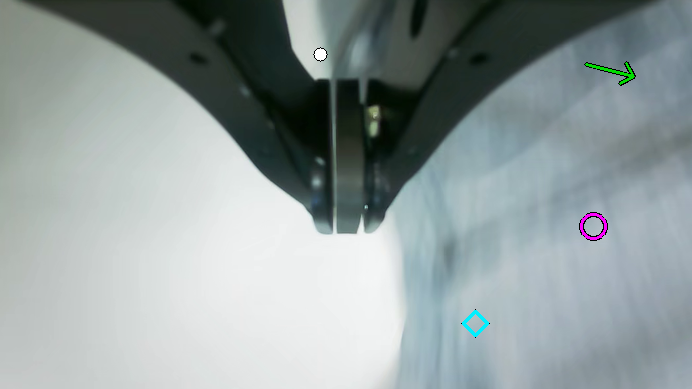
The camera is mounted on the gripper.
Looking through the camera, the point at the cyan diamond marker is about 0.173 m away.
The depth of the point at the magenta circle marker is 0.162 m.
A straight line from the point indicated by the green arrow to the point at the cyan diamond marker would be 0.124 m long.
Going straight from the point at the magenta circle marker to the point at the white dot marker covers 0.149 m.
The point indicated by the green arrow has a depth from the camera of 0.156 m.
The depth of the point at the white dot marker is 0.187 m.
